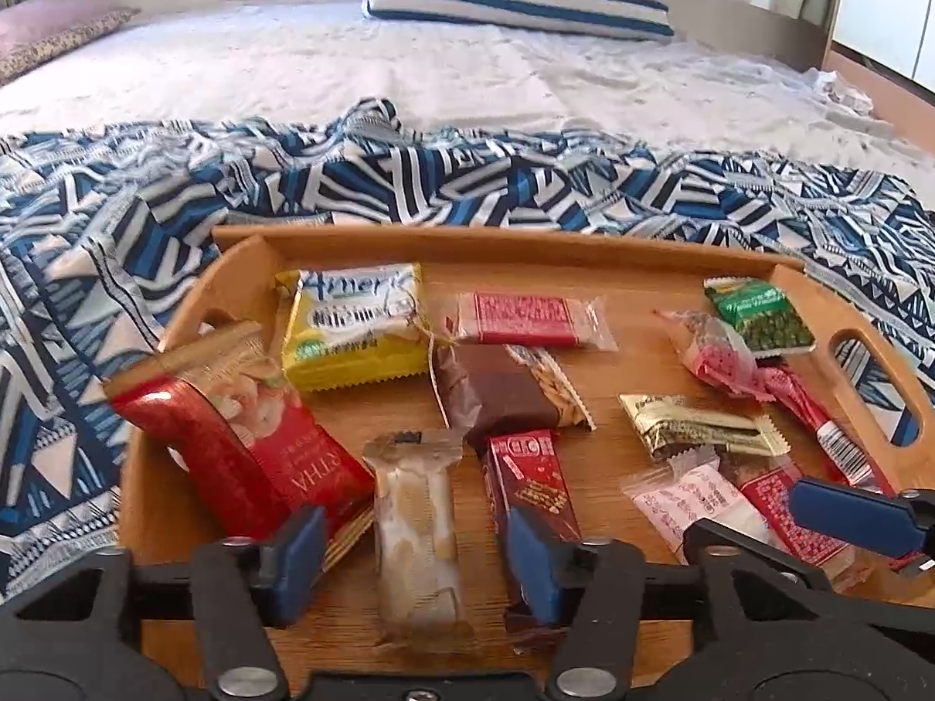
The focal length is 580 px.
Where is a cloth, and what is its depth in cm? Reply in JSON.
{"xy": [0, 321], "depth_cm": 27.1}
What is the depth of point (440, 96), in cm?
58.5
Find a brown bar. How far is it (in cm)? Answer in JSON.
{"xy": [502, 391], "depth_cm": 22.1}
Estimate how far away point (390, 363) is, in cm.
23.4
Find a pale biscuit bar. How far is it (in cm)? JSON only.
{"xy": [417, 530], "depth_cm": 17.1}
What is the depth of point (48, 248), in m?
0.328
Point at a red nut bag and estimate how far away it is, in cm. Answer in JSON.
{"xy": [239, 445], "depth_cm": 16.5}
